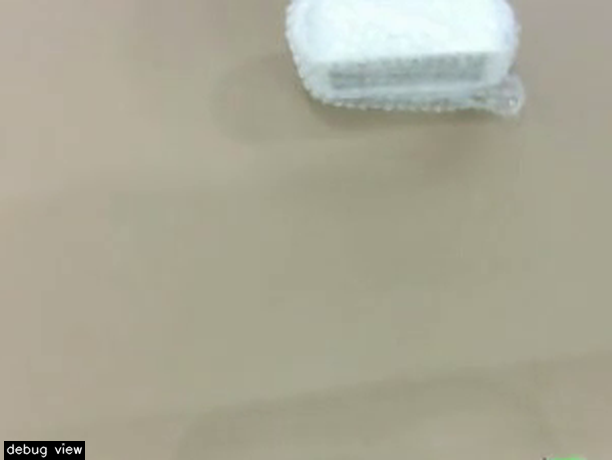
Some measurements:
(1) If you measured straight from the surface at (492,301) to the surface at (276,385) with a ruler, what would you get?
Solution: 151 mm
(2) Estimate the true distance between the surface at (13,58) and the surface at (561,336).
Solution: 500 mm
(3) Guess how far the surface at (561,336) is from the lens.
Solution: 464 mm
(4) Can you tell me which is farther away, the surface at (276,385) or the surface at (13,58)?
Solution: the surface at (13,58)
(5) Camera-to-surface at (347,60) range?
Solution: 487 mm
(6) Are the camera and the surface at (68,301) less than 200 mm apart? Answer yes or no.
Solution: no
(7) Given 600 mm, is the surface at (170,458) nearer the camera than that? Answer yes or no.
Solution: yes
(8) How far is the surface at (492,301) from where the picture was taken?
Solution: 479 mm
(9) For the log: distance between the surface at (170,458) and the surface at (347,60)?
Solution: 283 mm
